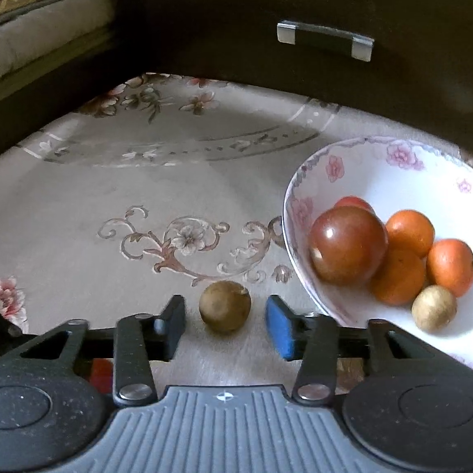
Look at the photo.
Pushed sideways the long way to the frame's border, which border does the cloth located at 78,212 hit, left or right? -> right
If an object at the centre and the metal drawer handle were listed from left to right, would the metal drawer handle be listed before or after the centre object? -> after
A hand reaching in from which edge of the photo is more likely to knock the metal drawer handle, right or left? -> right
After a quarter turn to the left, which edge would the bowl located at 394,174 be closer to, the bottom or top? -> top
